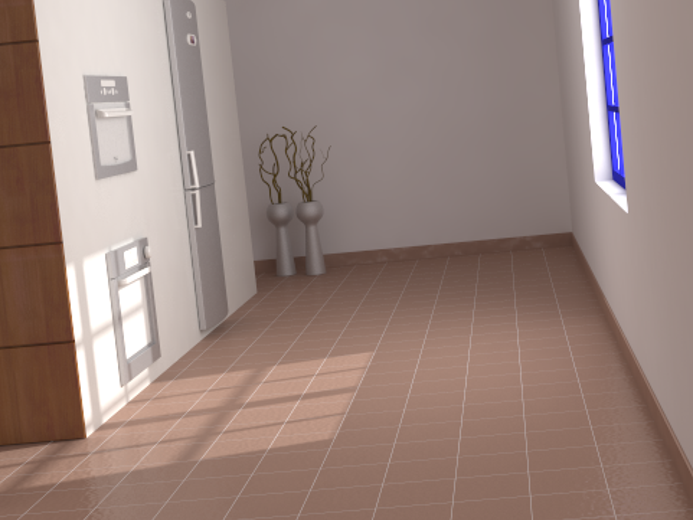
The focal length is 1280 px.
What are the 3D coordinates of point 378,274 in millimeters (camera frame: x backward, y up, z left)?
(-9169, -101, -230)

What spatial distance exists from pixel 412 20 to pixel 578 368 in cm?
465

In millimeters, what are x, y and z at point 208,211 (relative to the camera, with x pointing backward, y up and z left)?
(-7410, 283, 786)

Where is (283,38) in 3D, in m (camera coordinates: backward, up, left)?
(-9.70, 1.68, 0.48)

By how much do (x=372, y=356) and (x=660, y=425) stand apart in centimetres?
216

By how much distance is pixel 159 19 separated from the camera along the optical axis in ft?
22.8

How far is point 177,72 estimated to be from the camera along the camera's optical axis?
7085 mm

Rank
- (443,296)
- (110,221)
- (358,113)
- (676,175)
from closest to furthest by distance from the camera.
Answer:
(676,175)
(110,221)
(443,296)
(358,113)

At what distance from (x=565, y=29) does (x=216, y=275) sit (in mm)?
2691

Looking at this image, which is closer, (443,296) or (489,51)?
(443,296)

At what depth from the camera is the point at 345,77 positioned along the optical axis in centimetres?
968

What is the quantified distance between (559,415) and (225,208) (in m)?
3.82

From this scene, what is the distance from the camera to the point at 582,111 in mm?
7059

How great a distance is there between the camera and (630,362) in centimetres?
534

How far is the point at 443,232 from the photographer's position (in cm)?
975

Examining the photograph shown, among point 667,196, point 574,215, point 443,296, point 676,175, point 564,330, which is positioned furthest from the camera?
point 574,215

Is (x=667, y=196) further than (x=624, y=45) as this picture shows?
No

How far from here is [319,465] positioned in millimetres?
4509

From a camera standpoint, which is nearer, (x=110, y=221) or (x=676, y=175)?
(x=676, y=175)

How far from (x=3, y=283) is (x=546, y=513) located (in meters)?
2.55

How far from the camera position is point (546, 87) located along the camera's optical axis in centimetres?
951

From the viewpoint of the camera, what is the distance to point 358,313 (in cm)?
760

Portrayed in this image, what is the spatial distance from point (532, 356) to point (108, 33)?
97.4 inches
